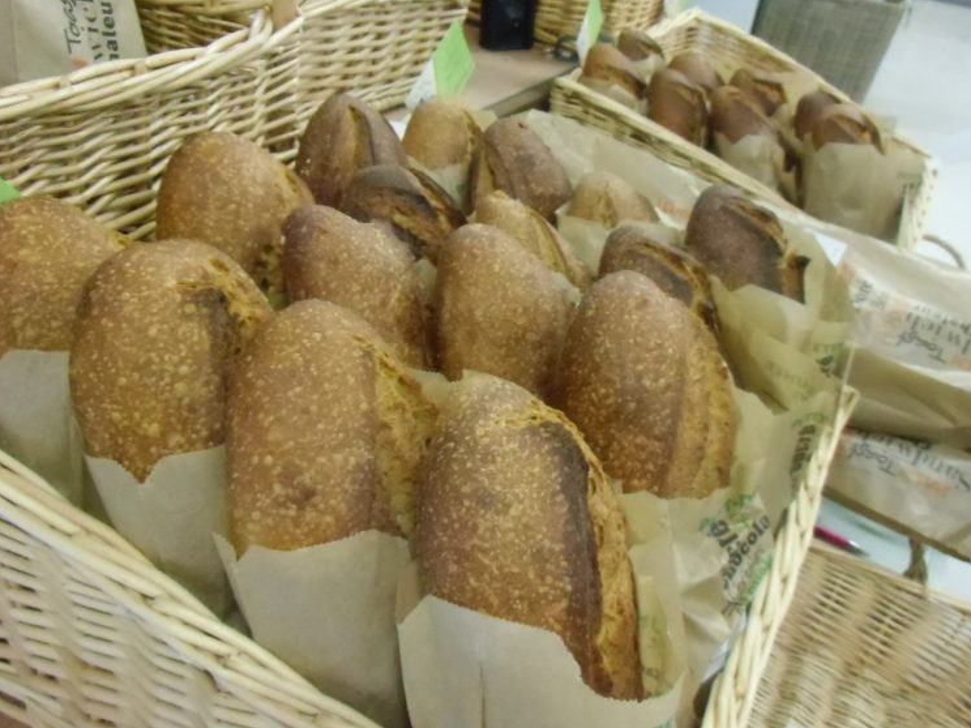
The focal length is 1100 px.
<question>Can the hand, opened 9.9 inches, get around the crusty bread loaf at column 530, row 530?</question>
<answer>yes</answer>
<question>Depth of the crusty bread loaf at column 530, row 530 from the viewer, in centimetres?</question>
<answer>56.7 centimetres</answer>
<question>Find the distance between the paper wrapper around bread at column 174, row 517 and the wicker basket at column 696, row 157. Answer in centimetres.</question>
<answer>73.2 centimetres</answer>
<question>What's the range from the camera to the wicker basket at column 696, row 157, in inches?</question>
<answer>45.6 inches</answer>
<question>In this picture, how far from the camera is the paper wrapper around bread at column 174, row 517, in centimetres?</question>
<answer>62.1 centimetres</answer>
